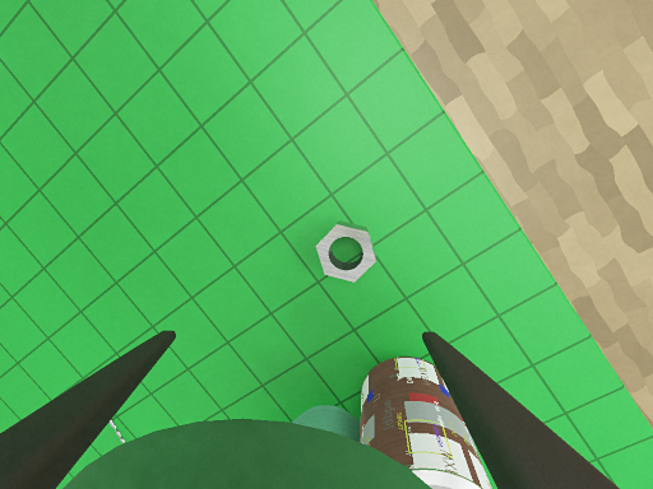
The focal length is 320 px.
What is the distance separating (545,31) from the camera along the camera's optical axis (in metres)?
0.860

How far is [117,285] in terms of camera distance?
0.280 metres

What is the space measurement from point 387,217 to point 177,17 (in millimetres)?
208

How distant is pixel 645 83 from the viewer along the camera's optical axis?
2.811ft

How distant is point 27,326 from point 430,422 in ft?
1.201

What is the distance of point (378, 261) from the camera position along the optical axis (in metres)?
0.246

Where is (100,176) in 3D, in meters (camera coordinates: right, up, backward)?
(-0.186, 0.056, -0.260)

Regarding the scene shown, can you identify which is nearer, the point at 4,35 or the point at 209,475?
the point at 209,475

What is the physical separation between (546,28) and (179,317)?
3.722 ft

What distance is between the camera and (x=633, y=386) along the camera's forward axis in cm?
103.6

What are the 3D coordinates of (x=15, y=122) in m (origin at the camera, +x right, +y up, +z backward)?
(-0.254, 0.100, -0.259)

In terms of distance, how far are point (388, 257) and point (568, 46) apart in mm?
1027

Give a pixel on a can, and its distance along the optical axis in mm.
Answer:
[418, 424], 185 mm

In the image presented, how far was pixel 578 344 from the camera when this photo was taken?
240 millimetres

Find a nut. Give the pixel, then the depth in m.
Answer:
(338, 265), 0.237 m

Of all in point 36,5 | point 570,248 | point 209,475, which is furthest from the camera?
point 570,248

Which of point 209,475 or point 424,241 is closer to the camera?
point 209,475

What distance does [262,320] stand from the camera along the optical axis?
26.9cm

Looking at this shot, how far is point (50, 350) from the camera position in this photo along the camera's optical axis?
0.305 m
